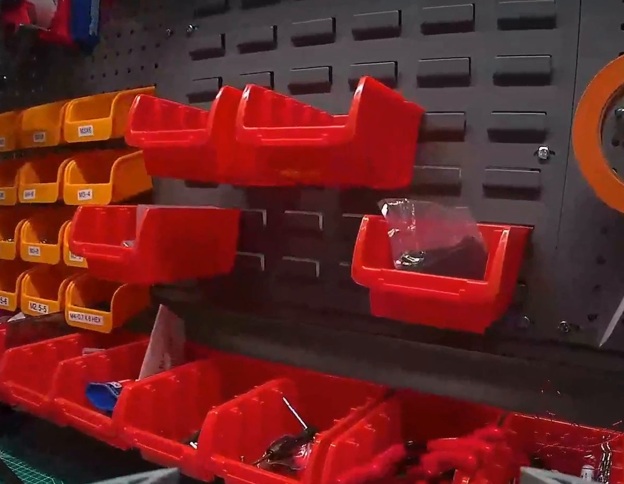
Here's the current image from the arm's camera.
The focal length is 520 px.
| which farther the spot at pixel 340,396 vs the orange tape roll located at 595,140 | The spot at pixel 340,396 |
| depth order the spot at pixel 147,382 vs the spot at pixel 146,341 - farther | The spot at pixel 146,341 |
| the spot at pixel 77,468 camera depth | 58.9 cm |
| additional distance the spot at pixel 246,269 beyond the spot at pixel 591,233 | 18.1 cm |
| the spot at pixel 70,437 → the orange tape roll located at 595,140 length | 71.8 cm |
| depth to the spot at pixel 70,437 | 68.0 cm |
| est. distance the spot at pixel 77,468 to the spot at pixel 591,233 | 62.7 cm |
